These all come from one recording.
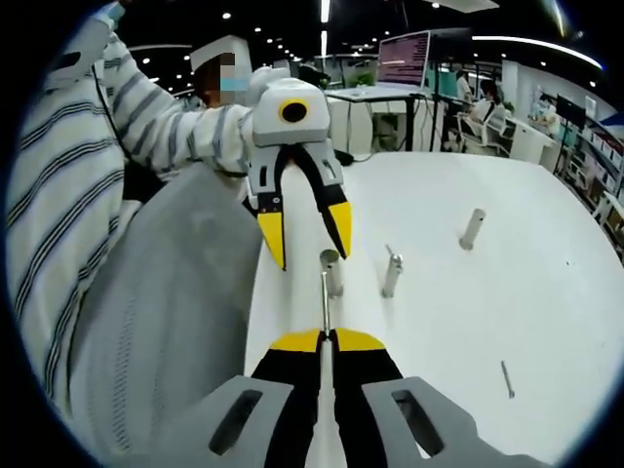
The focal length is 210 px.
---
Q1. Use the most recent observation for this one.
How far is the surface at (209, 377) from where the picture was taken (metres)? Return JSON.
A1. {"answer_m": 0.173}

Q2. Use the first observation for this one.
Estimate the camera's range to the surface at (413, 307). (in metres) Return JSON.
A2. {"answer_m": 0.211}

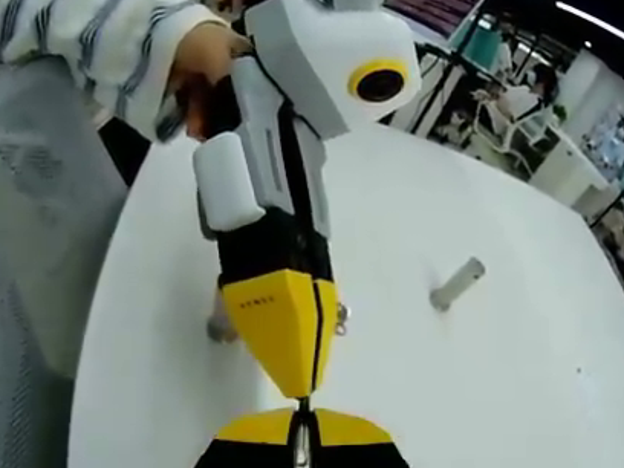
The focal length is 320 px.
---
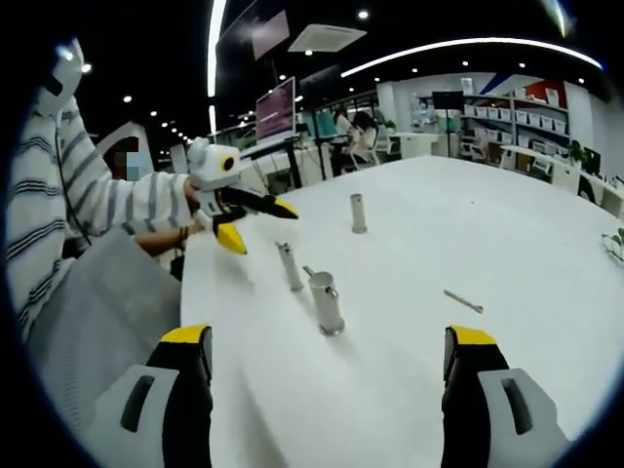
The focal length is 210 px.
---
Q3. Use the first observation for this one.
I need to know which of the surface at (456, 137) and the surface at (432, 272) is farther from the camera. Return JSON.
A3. {"answer": "surface at (456, 137)"}

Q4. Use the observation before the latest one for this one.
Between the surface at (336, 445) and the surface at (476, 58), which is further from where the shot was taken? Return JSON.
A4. {"answer": "surface at (476, 58)"}

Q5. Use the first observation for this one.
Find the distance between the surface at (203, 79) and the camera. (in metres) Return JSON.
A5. {"answer_m": 0.530}

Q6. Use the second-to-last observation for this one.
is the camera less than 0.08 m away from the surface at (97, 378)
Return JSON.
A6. {"answer": false}

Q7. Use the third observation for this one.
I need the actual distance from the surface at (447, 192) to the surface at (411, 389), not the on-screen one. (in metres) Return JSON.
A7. {"answer_m": 0.481}

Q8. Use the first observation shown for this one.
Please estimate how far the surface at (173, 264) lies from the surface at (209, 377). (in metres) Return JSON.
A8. {"answer_m": 0.139}

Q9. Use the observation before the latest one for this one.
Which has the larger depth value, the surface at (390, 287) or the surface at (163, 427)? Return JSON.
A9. {"answer": "surface at (390, 287)"}

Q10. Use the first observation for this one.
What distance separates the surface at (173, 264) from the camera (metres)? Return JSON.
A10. {"answer_m": 0.193}

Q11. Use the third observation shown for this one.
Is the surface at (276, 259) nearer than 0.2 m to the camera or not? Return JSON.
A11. {"answer": false}

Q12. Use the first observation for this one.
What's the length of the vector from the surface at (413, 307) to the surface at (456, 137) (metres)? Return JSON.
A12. {"answer_m": 2.540}

